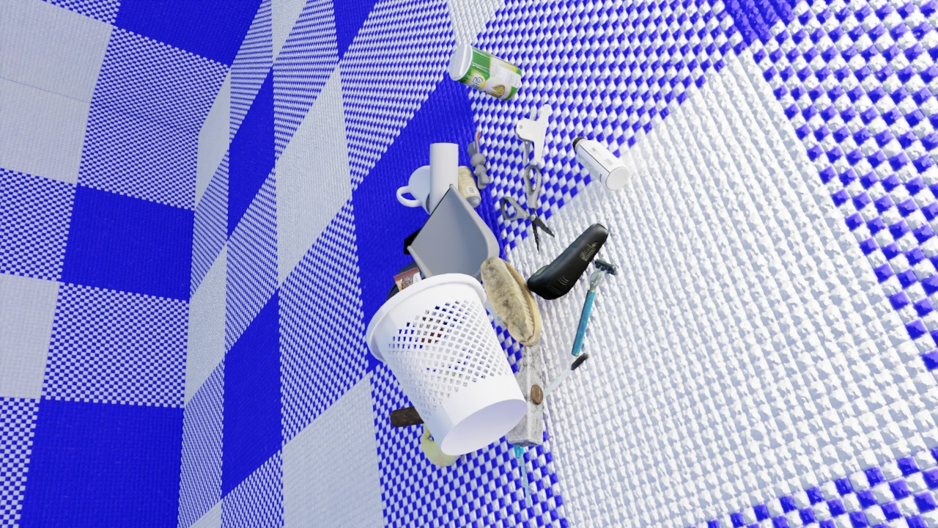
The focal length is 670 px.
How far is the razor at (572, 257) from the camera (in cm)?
100.1
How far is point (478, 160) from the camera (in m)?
1.245
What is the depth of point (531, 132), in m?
1.112
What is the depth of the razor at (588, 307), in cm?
96.3
